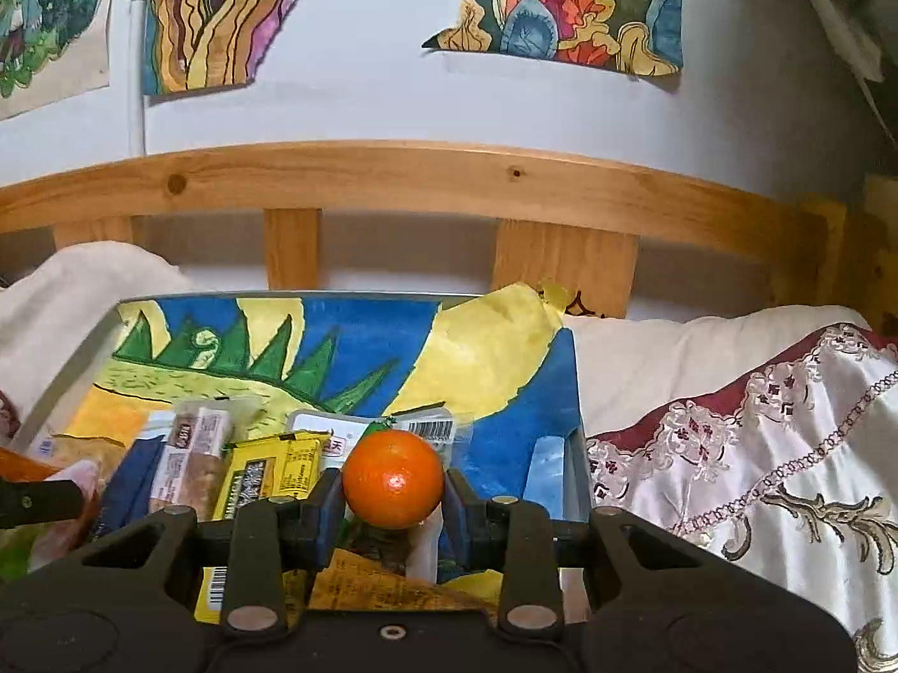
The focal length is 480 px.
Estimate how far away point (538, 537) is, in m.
0.080
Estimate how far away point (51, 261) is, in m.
0.353
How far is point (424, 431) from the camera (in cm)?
24.5
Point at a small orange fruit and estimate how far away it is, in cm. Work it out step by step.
Location: (393, 474)
Opposite edges: (342, 479), (443, 479)
Size in the image = 443 - 342 = 101 px
Real size ≈ 2.8 cm
Depth = focal length × real size / size in the image = 480 × 2.8 / 101 = 13.3 cm
